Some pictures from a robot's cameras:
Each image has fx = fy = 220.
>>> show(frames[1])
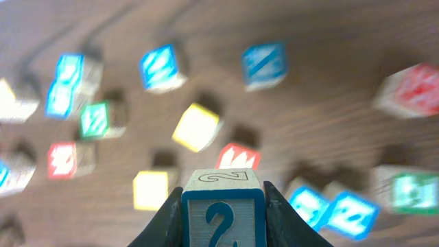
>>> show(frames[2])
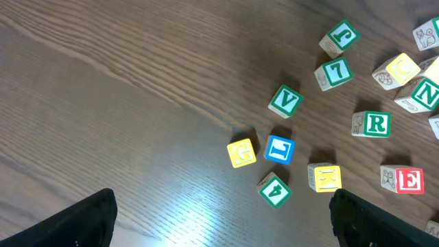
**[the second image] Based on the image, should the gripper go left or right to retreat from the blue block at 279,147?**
Left

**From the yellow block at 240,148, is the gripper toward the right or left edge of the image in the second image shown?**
Left

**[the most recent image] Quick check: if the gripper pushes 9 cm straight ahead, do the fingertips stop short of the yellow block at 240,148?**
Yes

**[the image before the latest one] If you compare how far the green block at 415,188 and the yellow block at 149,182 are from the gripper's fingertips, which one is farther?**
The green block

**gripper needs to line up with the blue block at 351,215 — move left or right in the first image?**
Right

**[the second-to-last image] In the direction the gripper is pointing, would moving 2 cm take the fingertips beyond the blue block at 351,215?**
No

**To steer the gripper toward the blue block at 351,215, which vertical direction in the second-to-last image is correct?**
Down

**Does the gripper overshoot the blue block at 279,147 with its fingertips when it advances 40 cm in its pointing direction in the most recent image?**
Yes

